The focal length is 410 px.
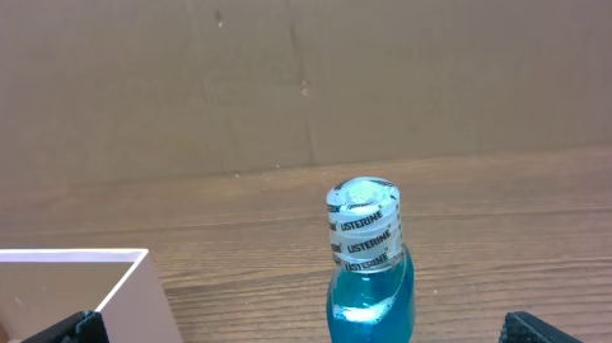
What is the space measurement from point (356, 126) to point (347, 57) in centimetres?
9.8

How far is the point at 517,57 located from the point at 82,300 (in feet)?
1.820

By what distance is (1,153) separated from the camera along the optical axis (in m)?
0.708

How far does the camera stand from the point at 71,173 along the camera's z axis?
70.7 cm

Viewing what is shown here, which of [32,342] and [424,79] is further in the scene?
[424,79]

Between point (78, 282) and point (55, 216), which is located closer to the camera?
point (78, 282)

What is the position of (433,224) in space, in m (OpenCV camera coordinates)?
(0.138, 0.058, 0.450)

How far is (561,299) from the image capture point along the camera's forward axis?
0.329 m

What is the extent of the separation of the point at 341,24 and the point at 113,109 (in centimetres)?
37.3

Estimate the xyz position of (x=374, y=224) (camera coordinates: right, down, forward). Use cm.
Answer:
(2.6, 2.0, 15.4)

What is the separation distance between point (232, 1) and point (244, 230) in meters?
0.301

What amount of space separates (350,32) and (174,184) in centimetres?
35.5

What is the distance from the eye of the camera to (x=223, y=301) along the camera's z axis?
0.385m

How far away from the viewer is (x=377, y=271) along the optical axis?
6.32 inches

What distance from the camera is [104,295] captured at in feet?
1.060

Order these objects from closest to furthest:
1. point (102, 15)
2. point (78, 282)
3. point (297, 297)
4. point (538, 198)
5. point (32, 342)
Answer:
point (32, 342)
point (78, 282)
point (297, 297)
point (538, 198)
point (102, 15)

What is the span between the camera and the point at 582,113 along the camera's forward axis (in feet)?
1.802

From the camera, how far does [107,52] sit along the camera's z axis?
1.974 feet

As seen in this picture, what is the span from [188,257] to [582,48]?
537mm

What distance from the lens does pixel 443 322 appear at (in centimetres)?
32.4

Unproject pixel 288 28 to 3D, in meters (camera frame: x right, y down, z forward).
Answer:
(-0.024, -0.190, 0.554)

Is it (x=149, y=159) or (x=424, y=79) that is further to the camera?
(x=149, y=159)

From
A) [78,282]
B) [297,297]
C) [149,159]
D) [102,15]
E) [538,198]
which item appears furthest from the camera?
[149,159]
